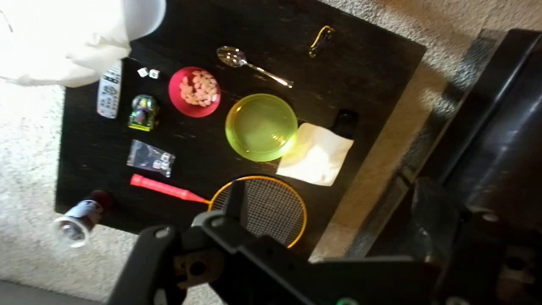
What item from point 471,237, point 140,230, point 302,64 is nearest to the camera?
point 471,237

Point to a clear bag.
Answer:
(147, 156)

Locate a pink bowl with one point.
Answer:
(175, 91)

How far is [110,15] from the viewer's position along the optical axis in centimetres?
42.6

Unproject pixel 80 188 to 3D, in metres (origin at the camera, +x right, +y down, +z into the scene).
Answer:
(-0.561, 0.099, 0.904)

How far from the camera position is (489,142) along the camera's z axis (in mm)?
904

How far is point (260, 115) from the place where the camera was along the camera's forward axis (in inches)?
31.74

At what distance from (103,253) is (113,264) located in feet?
0.281

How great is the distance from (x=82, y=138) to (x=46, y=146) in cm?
63.7

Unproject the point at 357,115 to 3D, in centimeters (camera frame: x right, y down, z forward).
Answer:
(21.9, -10.1, 80.5)

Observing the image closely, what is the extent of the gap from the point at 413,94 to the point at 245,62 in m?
0.755

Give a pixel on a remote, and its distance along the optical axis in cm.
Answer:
(109,93), 76.5 cm

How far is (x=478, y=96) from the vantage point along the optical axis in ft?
3.184

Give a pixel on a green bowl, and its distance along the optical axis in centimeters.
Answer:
(261, 127), 82.1 centimeters

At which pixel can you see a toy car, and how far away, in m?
(143, 112), 0.769 m

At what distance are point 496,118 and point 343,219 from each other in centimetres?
76.5

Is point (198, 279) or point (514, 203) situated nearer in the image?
point (198, 279)

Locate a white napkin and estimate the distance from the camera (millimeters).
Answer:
(320, 154), 859 millimeters

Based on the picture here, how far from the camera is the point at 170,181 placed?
0.896 m

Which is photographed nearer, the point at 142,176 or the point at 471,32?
the point at 142,176

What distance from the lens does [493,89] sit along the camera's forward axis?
0.933 meters

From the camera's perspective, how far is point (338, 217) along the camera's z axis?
1.459 meters

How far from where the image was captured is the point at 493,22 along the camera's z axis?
3.556 ft
